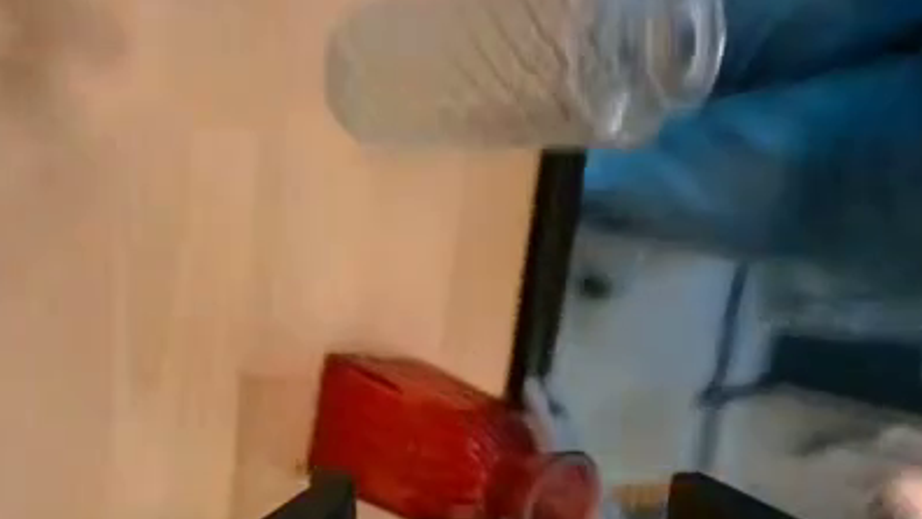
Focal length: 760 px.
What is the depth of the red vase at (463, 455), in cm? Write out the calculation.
Real size ≈ 11.5 cm
Opposite edges: (320, 408), (596, 500)
Size in the image = √((596 - 320)² + (500 - 408)²) = 291 px
Distance from the camera = focal length · real size / size in the image = 760 · 11.5 / 291 = 30.0 cm
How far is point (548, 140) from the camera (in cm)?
22.8
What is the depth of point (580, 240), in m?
0.398
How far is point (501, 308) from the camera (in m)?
0.381
